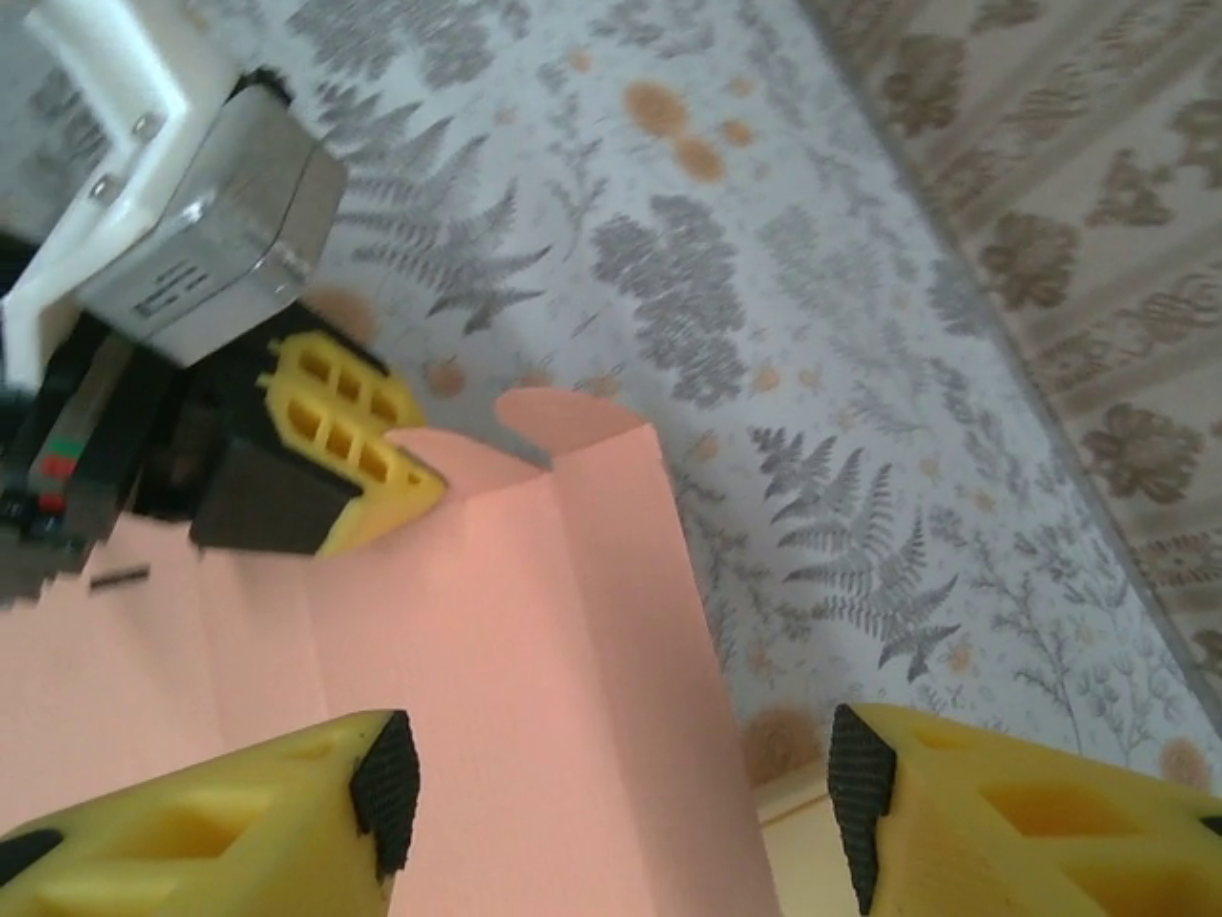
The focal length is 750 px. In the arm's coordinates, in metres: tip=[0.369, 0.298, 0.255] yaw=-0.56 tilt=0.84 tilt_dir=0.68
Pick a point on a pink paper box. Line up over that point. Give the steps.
Pink paper box: pixel (527, 619)
Spot straight below the gripper: (448, 734)
Error right in the picture ≈ 0.019 m
Error up in the picture ≈ 0.033 m
Picture right, in the arm's axes = (cos(yaw), sin(yaw)) = (cos(-0.56), sin(-0.56)) = (0.847, -0.531)
Picture up, in the arm's axes = (-sin(yaw), cos(yaw)) = (0.531, 0.847)
Move = error right · picture right + error up · picture up = 0.019 · (0.847, -0.531) + 0.033 · (0.531, 0.847) = (0.034, 0.018) m
Goal = tip + move = (0.369, 0.298) + (0.034, 0.018) = (0.403, 0.316) m
Distance to move = √(0.034² + 0.018²) = 0.038 m
Already lined up (within 0.02 m)? 0.038 ≥ 0.02, so no
